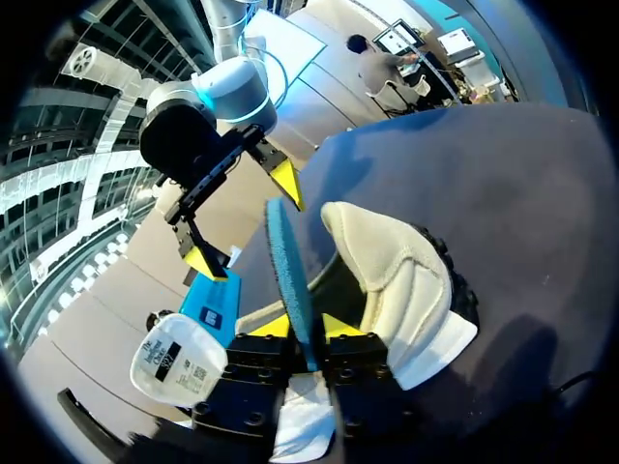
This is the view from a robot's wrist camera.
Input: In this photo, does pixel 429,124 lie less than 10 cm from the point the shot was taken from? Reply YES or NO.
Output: NO
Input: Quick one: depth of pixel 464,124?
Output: about 19.5 cm
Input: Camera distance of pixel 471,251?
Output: about 13.0 cm
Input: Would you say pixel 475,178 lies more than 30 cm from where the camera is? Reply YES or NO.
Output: NO
